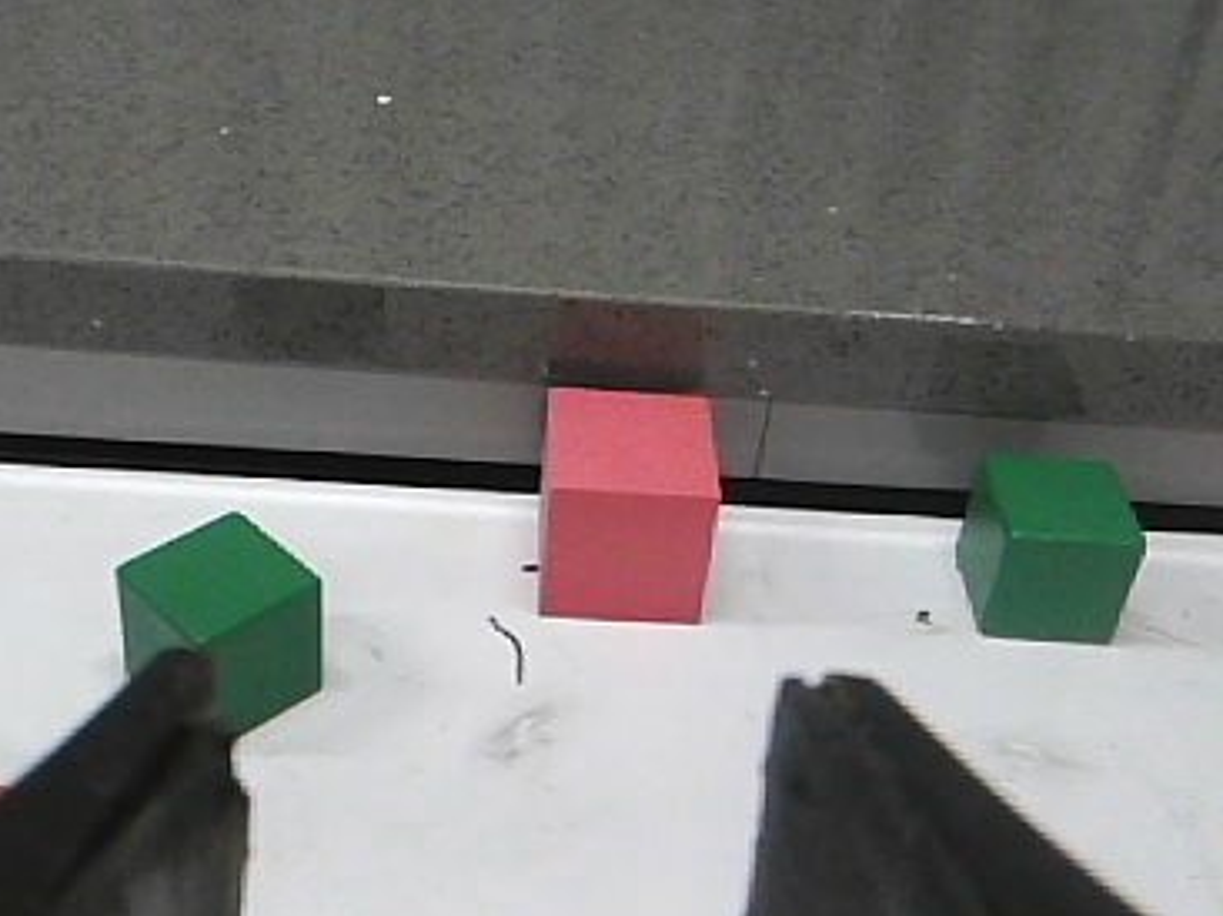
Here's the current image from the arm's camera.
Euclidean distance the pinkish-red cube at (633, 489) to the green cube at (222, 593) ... 14 centimeters
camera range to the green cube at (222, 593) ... 52 centimeters
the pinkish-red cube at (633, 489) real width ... 6 centimeters
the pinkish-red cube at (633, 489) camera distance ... 56 centimeters
